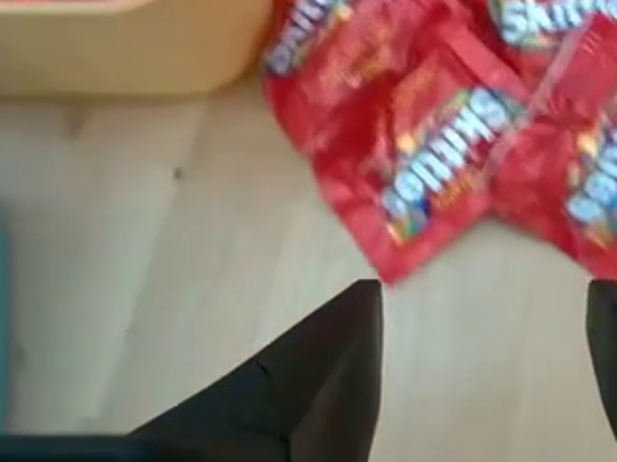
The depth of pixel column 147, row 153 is 26 cm.
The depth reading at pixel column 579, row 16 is 20 cm.
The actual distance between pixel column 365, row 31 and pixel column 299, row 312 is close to 11 cm.
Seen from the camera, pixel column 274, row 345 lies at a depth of 8 cm.
